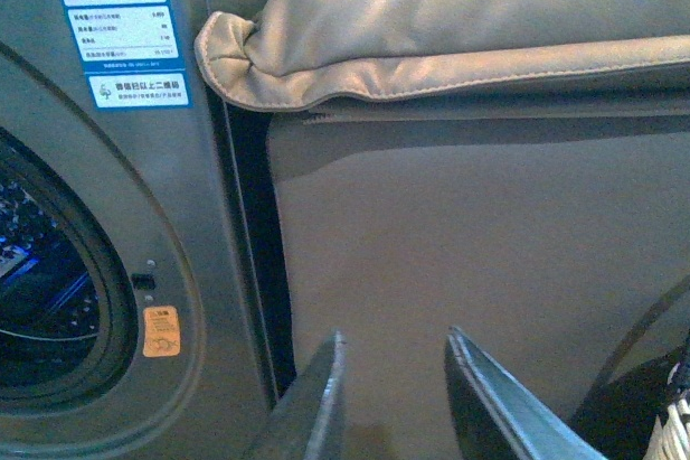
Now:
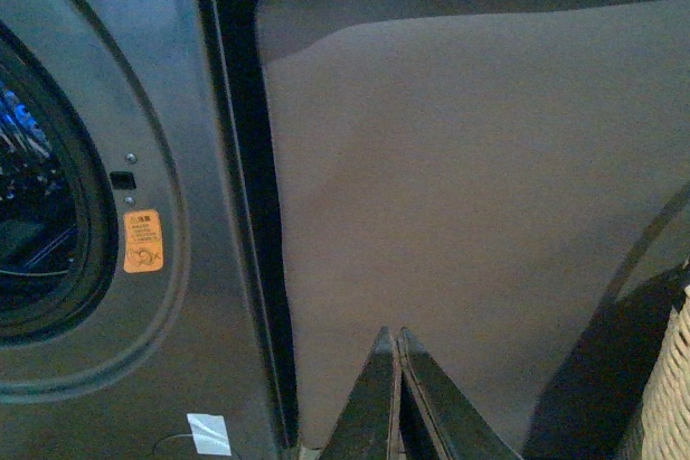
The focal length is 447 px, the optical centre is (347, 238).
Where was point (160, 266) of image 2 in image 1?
[177, 352]
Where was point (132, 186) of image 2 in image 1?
[152, 286]
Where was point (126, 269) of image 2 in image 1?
[146, 353]
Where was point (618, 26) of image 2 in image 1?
[609, 155]
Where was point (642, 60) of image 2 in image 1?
[632, 183]
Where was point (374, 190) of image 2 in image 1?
[380, 287]
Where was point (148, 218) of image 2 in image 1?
[166, 313]
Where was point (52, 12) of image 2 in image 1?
[78, 146]
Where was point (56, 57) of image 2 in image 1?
[81, 181]
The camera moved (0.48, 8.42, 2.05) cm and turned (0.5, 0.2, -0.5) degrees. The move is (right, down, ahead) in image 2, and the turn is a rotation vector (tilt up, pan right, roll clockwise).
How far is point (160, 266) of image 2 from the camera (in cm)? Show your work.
In image 1: (177, 352)
Lens distortion: small
Corrected for the turn = (177, 352) rotated by (-0.5, -0.2, 0.5) degrees = (174, 355)
Parallax in y = 355 - 266 = 89 px
Pixels from centre = 355 - 238 = 117 px
Depth = (focal length · move down - pixels from centre · move ahead) / parallax = (447 · 8.42 - 117 · 2.05) / 89 = (3763.74 - 239.85) / 89 = 3523.89 / 89 = 39.6 cm
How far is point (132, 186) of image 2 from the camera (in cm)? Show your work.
In image 1: (152, 286)
Lens distortion: small
Corrected for the turn = (152, 286) rotated by (-0.5, -0.2, 0.5) degrees = (150, 288)
Parallax in y = 288 - 186 = 102 px
Pixels from centre = 288 - 238 = 50 px
Depth = (focal length · move down - pixels from centre · move ahead) / parallax = (447 · 8.42 - 50 · 2.05) / 102 = (3763.74 - 102.5) / 102 = 3661.24 / 102 = 35.9 cm
